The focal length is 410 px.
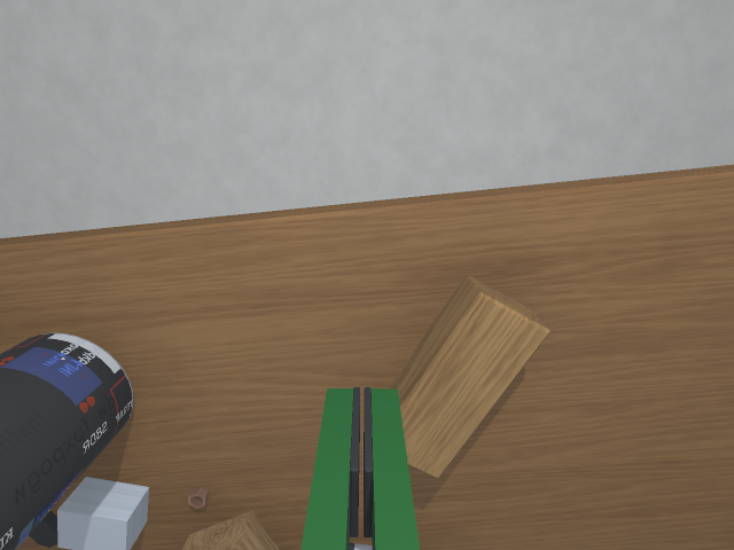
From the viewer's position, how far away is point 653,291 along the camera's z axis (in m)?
0.201

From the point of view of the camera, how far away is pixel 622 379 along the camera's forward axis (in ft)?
0.707

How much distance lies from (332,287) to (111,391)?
0.385 ft

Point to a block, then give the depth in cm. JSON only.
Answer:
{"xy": [462, 370], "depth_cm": 18.1}

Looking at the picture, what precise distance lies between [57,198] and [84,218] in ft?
0.249

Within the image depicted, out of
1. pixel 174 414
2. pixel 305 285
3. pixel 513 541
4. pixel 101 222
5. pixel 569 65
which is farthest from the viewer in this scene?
pixel 101 222

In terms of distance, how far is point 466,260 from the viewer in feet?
0.646

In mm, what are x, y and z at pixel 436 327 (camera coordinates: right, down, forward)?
(33, 25, 197)

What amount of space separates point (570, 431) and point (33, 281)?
0.287 metres

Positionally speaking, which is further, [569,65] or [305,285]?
[569,65]

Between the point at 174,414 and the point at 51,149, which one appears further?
the point at 51,149

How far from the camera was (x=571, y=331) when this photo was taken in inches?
8.17

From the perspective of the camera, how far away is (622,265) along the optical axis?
0.647 feet

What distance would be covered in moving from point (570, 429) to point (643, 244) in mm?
105

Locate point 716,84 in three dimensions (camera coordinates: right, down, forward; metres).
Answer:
(0.819, -0.448, 0.966)

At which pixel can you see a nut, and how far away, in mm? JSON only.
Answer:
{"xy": [198, 501], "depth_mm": 238}

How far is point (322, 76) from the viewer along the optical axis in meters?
0.964

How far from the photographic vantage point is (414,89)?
972mm

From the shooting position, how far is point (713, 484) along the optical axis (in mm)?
235
